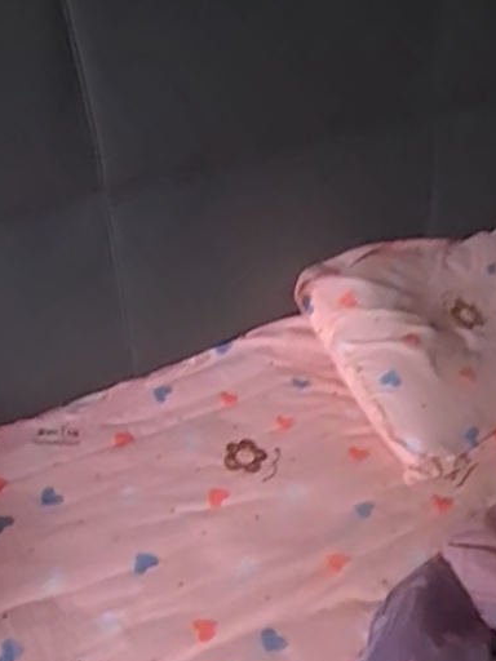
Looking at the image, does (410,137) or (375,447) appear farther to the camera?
(410,137)

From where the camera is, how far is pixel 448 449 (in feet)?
3.646

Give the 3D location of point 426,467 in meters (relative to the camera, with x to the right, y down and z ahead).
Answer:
(0.264, 0.203, 1.092)

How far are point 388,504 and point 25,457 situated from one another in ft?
1.717

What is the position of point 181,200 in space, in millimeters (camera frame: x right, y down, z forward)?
(-102, -202, 1152)

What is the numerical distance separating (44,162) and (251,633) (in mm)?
684

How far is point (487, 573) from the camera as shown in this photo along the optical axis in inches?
30.45

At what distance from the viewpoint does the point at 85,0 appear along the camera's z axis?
2.948 ft

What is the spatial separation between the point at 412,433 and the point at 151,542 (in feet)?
1.332

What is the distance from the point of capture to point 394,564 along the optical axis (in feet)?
3.181

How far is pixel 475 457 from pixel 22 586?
2.154ft

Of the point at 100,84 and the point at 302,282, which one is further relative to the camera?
the point at 302,282

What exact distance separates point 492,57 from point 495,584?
97.3 cm

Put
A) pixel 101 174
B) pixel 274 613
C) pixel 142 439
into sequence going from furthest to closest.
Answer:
1. pixel 142 439
2. pixel 101 174
3. pixel 274 613

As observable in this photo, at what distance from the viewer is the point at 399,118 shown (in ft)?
4.277

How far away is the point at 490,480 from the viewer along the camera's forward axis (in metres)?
1.091

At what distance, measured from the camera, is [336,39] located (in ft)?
3.817

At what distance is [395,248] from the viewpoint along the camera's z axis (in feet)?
4.345

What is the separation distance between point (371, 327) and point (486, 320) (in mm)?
239

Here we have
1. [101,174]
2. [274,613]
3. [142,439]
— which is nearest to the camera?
[274,613]

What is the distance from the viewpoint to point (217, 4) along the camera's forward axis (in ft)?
3.288

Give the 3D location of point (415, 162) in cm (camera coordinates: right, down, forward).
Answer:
(31.2, -31.4, 135.7)

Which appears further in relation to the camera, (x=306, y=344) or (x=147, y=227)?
(x=306, y=344)
